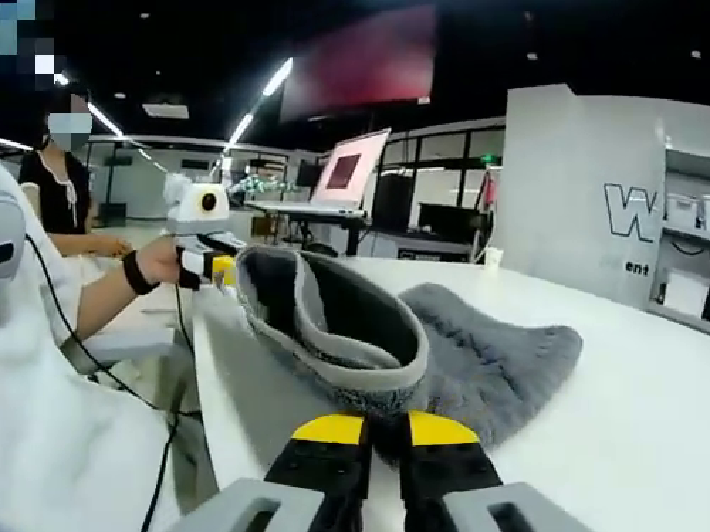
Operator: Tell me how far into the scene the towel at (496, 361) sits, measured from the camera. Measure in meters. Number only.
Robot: 0.21
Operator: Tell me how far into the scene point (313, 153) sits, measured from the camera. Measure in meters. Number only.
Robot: 5.65
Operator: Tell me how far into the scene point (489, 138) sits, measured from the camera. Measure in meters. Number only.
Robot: 3.48
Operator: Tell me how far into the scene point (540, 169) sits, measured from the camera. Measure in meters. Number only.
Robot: 2.32
